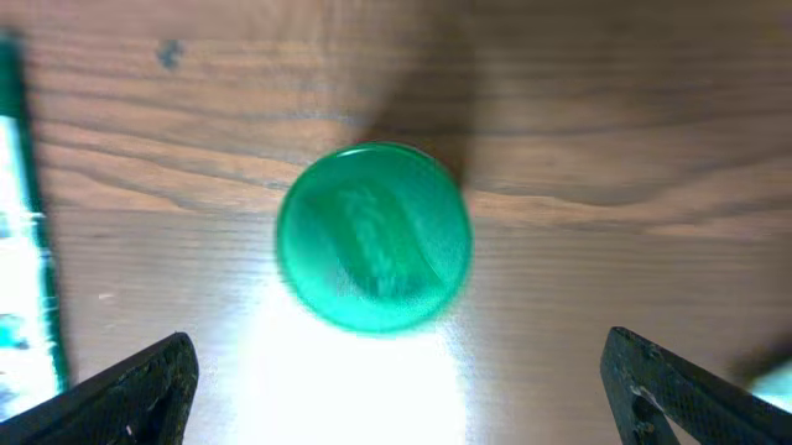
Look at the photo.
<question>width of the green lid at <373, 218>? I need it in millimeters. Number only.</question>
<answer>63</answer>
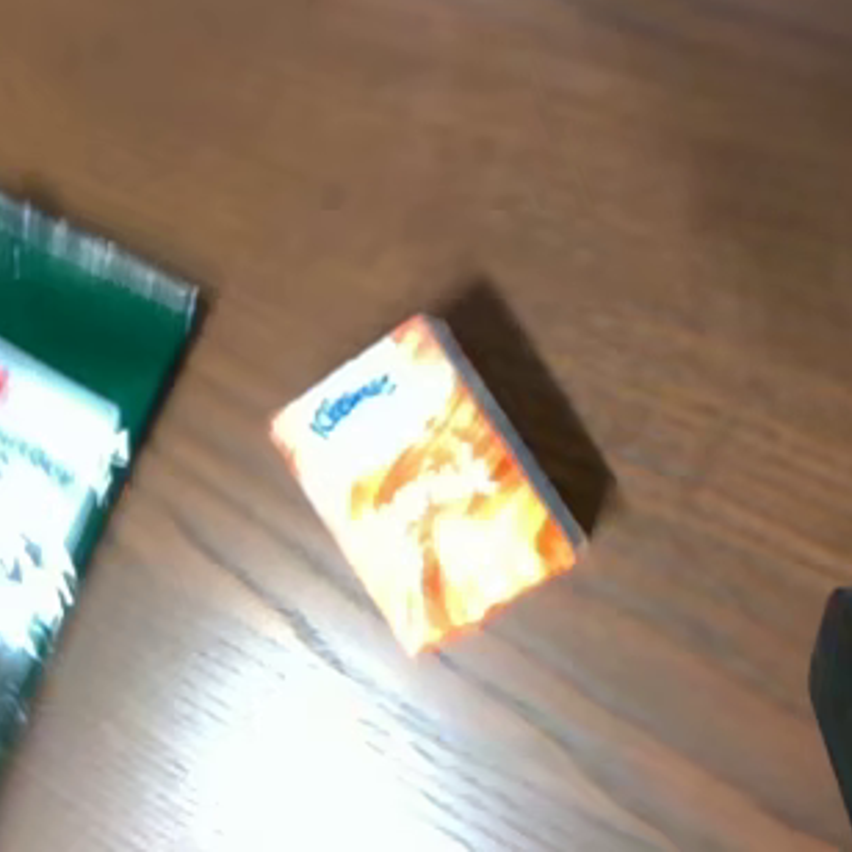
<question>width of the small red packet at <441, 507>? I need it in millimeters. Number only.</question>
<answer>53</answer>
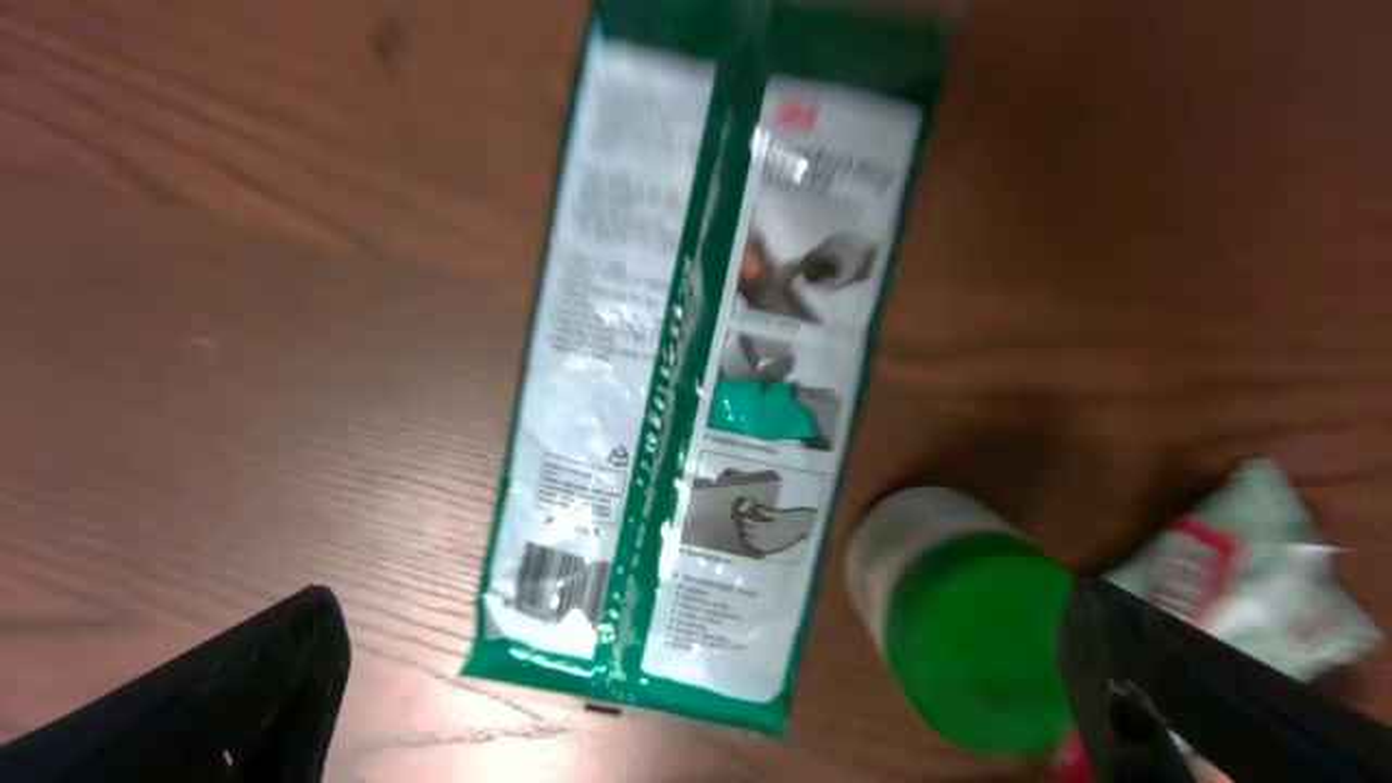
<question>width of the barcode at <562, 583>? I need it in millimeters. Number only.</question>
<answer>35</answer>
